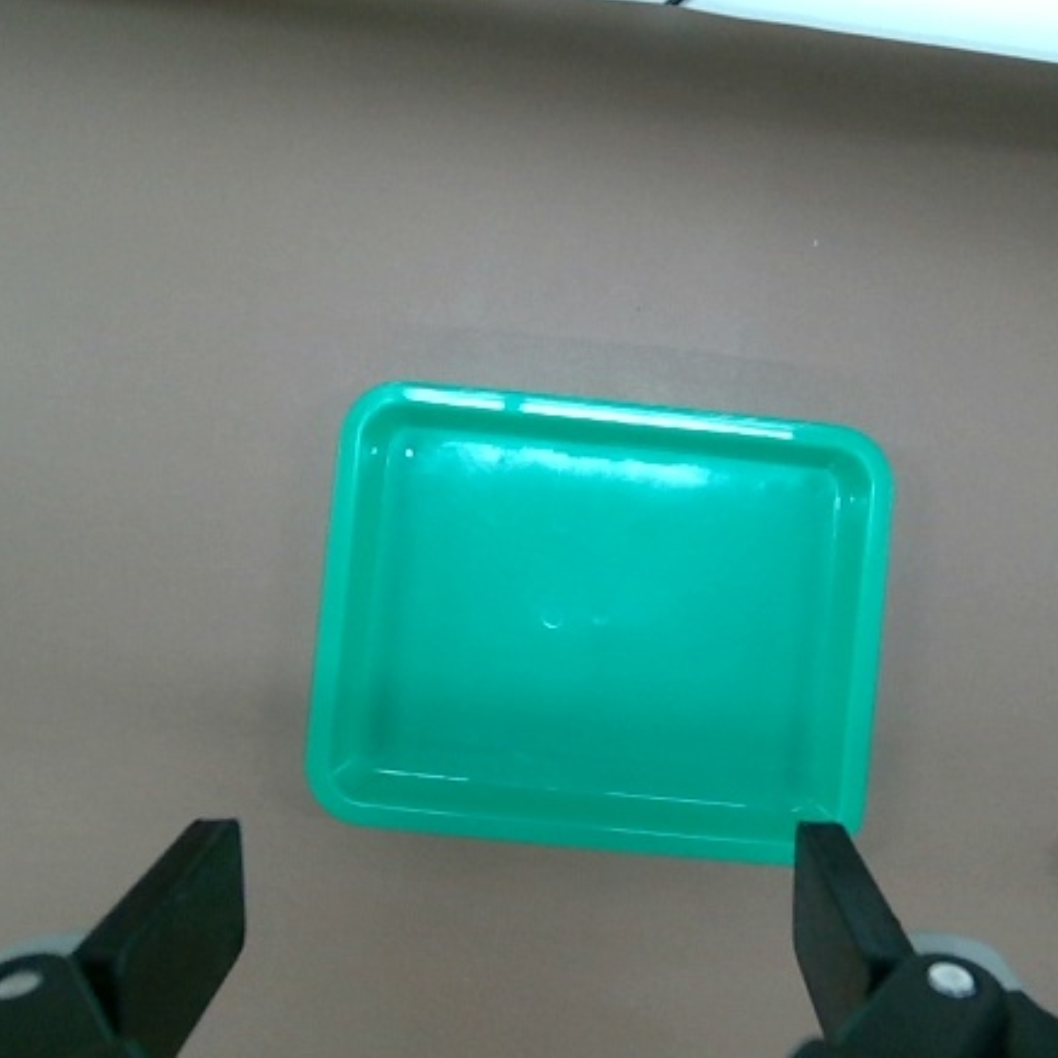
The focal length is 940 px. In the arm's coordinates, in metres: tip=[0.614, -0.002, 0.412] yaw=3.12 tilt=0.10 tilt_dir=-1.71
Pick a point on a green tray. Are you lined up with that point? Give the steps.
Green tray: at (602, 612)
Where the gripper would land: (558, 597)
Gap right in the picture ≈ 0.027 m
Gap up in the picture ≈ -0.009 m
Picture right, in the arm's axes = (cos(yaw), sin(yaw)) = (cos(3.12), sin(3.12)) = (-1.000, 0.022)
Picture up, in the arm's axes = (-sin(yaw), cos(yaw)) = (-0.022, -1.000)
Move = gap right · picture right + gap up · picture up = 0.027 · (-1.000, 0.022) + (-0.009) · (-0.022, -1.000) = (-0.027, 0.010) m
Target = tip + move = (0.614, -0.002) + (-0.027, 0.010) = (0.587, 0.008) m
Length of the move = √((-0.027)² + 0.010²) = 0.029 m
Lined up (within 0.02 m)? 0.029 ≥ 0.02, so no
